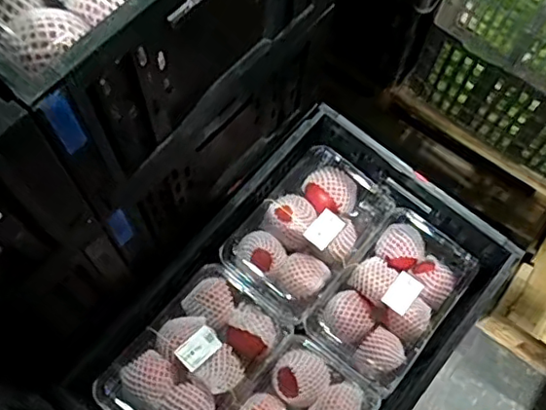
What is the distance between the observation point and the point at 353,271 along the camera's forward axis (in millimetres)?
943

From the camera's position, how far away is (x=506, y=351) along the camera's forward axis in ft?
4.517

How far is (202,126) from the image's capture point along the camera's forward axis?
0.723 meters

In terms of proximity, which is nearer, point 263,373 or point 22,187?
point 22,187

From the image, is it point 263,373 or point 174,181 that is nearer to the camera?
point 174,181

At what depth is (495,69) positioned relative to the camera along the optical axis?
1.271 metres

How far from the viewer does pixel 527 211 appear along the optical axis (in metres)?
1.419

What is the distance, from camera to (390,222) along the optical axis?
3.198 feet

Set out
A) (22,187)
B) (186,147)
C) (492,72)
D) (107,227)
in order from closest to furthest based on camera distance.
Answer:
1. (22,187)
2. (107,227)
3. (186,147)
4. (492,72)

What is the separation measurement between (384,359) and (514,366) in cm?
66.3

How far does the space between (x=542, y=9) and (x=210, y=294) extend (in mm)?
799

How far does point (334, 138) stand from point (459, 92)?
1.848ft

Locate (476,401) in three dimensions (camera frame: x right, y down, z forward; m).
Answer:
(0.490, 0.473, 1.338)

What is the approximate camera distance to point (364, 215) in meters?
1.048

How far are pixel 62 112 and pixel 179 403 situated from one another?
0.520 meters

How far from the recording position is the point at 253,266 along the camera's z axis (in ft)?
2.987

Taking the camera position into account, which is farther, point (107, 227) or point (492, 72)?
point (492, 72)

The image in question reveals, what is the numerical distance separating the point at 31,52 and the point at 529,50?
3.245 ft

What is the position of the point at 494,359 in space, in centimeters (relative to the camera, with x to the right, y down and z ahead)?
(54.6, 38.0, 137.5)

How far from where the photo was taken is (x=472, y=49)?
1.271 m

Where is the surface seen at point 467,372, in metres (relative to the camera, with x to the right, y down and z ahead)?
(0.474, 0.407, 1.361)

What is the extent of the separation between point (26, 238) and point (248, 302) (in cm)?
42.4

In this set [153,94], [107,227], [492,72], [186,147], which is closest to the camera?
[153,94]
